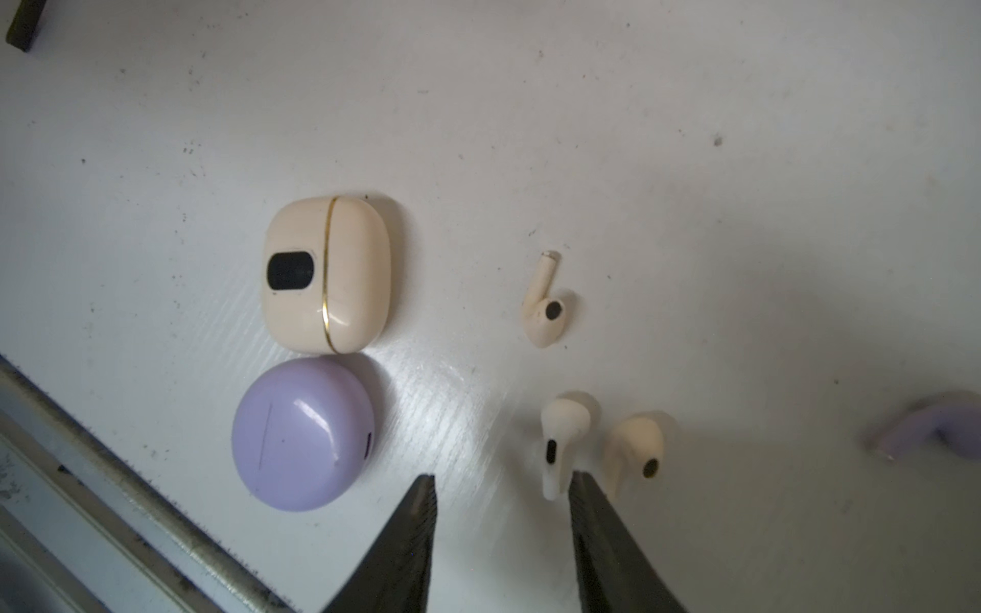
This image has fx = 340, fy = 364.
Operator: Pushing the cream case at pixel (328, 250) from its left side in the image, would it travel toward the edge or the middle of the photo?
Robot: the middle
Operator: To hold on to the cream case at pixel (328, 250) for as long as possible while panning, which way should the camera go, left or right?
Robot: left
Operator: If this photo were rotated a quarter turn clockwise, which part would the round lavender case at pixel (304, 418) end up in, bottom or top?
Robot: top
